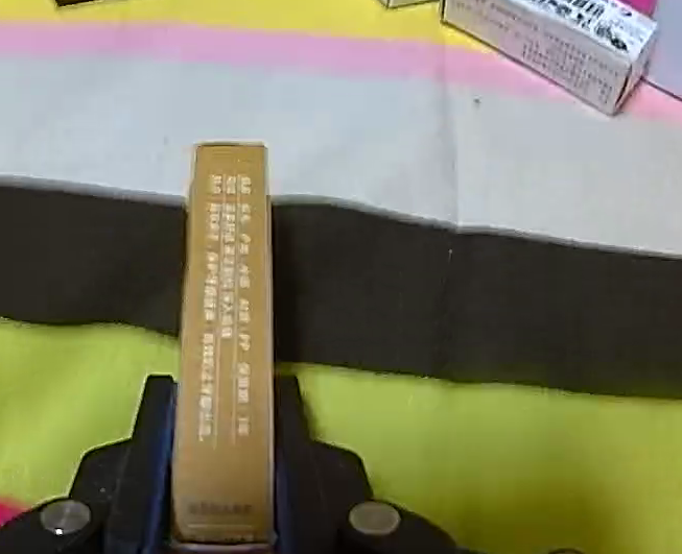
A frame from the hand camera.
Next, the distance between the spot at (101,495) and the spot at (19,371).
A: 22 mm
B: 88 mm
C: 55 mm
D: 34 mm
C
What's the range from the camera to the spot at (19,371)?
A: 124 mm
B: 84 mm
A
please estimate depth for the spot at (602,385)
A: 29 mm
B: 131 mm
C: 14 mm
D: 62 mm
B
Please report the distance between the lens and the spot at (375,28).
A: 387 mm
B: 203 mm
B
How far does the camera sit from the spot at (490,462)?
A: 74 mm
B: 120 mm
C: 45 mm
B
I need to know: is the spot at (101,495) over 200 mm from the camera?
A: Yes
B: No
B
